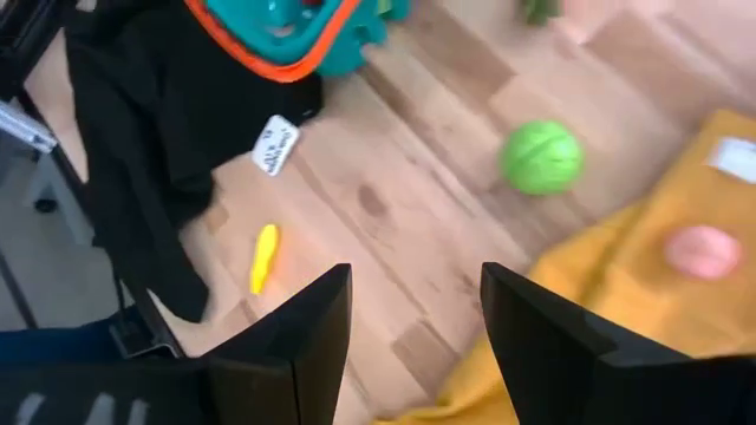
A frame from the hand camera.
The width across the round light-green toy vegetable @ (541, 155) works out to 5.1 cm.
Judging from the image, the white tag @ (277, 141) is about 5.1 cm long.
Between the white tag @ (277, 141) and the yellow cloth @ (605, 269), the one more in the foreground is the yellow cloth.
